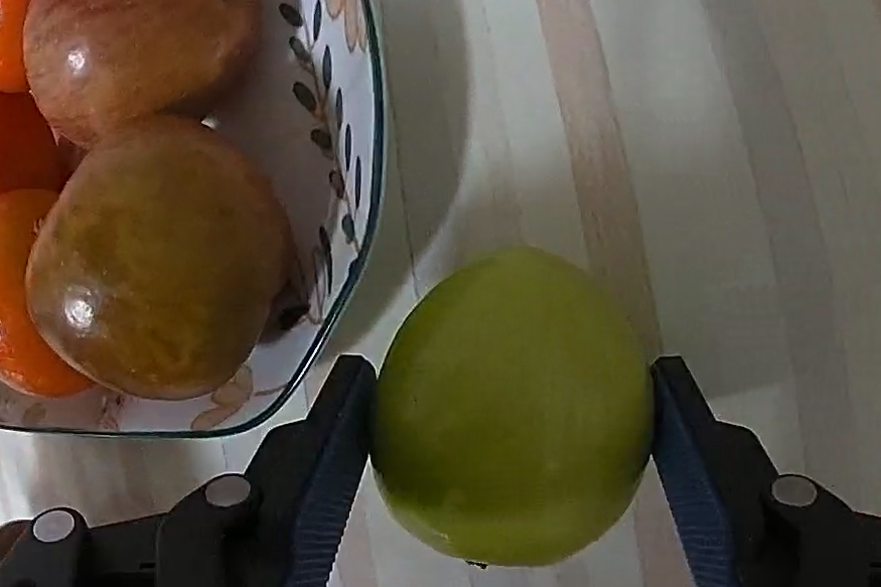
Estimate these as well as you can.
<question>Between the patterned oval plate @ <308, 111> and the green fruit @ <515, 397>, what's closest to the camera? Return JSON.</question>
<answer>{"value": "green fruit"}</answer>
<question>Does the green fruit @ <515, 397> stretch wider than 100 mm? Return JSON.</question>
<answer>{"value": false}</answer>
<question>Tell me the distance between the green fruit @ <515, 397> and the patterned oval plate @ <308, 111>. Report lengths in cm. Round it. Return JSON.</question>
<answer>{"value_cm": 10}</answer>
